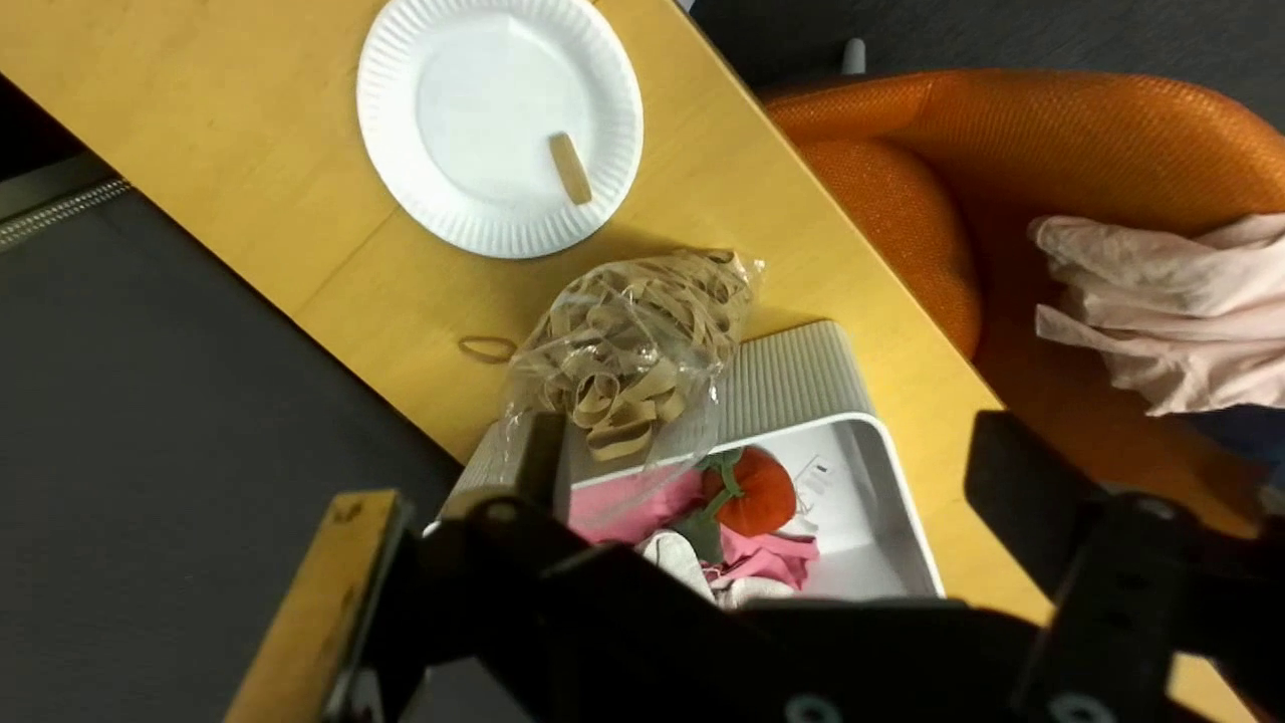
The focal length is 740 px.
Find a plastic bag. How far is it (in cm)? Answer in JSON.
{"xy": [622, 359], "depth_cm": 47.6}
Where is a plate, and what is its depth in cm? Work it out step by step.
Pixel: (488, 73)
Opposite edges: (361, 129), (641, 129)
Apparent size = 641 - 361 = 280 px
Physical size ≈ 22.4 cm
Depth = focal length × physical size / apparent size = 740 × 22.4 / 280 = 59.2 cm
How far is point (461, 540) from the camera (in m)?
0.116
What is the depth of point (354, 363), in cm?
72.1
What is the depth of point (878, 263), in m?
0.598
